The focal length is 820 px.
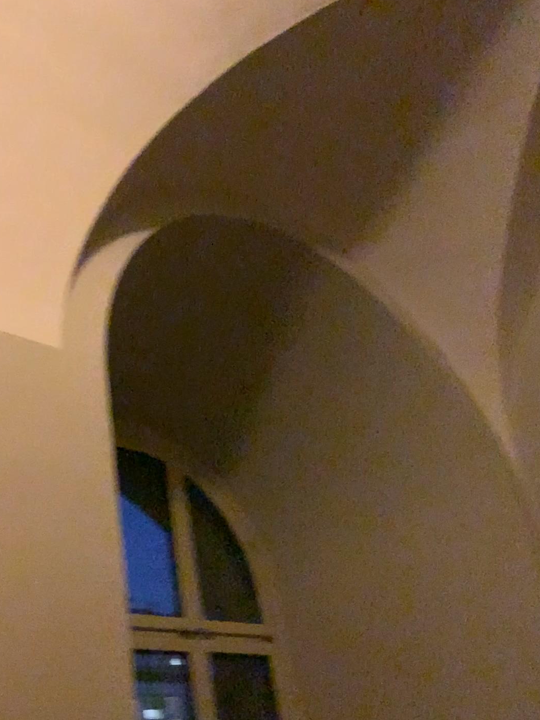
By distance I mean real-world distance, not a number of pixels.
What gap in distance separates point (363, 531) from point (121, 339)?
159cm

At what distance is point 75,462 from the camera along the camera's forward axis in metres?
2.16

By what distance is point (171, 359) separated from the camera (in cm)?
412

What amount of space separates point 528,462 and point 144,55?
2581mm

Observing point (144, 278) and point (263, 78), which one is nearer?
point (263, 78)

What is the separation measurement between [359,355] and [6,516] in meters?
2.55

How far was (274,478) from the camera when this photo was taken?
4503 mm

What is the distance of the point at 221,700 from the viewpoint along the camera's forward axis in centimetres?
426

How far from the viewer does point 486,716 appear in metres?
3.56

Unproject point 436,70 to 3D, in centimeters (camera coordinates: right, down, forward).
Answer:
(69, -120, 345)

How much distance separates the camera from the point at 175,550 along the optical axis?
4203 millimetres

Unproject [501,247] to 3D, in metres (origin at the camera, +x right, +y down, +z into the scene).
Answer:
(1.14, -0.55, 4.07)

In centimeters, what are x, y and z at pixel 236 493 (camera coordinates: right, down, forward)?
(-19, 75, 460)

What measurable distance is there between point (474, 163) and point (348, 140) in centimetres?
64

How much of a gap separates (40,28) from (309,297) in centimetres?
195

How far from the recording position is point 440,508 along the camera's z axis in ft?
13.3

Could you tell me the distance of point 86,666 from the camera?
1852 mm

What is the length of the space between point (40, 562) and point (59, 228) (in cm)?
107

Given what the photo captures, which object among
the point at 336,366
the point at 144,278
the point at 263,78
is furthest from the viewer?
the point at 336,366

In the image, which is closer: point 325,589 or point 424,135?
point 424,135

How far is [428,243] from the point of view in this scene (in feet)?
13.2

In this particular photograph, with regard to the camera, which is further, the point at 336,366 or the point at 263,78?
the point at 336,366

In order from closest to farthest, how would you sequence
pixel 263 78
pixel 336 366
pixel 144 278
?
pixel 263 78
pixel 144 278
pixel 336 366
